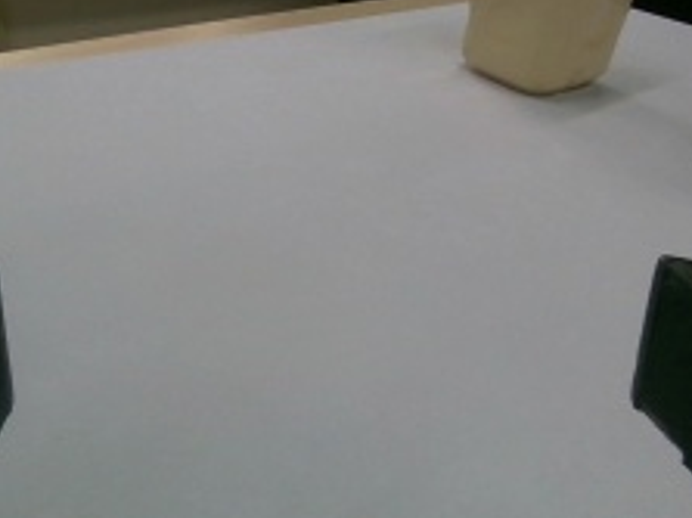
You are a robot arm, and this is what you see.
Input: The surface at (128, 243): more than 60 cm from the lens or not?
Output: Nope.
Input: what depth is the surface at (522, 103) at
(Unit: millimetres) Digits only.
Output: 454
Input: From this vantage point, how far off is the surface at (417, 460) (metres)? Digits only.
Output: 0.207
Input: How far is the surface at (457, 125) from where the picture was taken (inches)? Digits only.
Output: 16.2
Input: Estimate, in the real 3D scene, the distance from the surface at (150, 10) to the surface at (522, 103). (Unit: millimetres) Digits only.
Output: 1375
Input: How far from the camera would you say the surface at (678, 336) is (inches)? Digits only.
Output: 3.5
